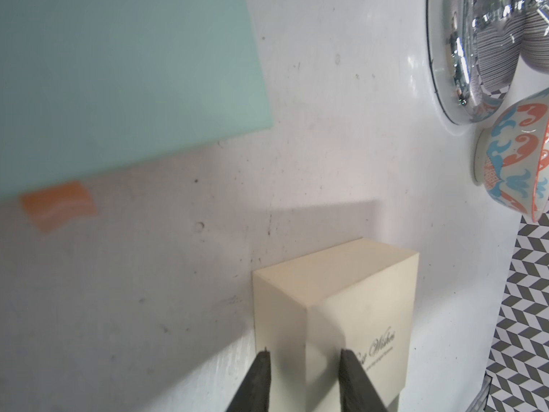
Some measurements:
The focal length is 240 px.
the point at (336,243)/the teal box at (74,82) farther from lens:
The point at (336,243).
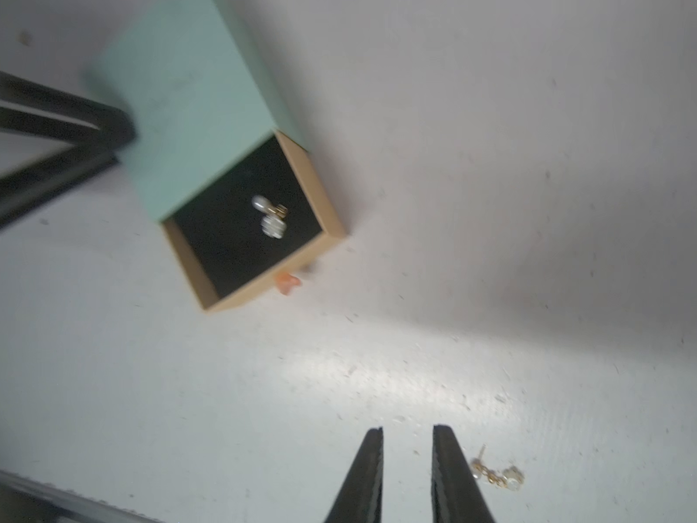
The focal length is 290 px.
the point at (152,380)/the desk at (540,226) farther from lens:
The point at (152,380).
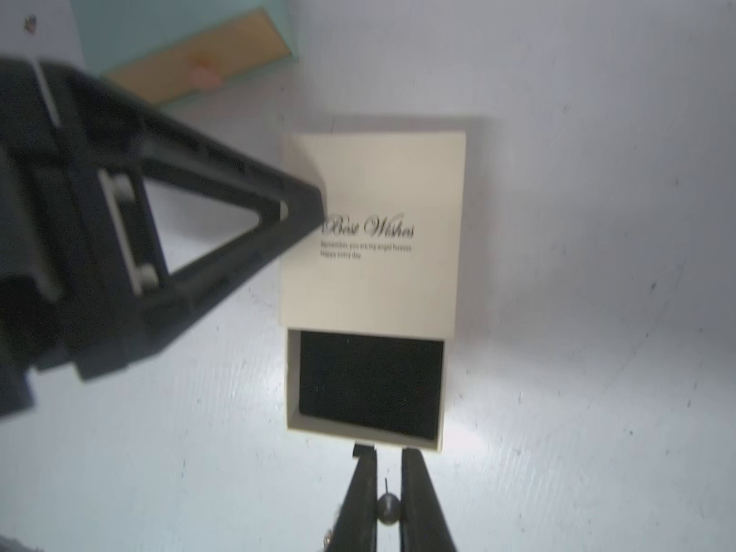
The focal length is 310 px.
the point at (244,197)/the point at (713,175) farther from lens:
The point at (713,175).
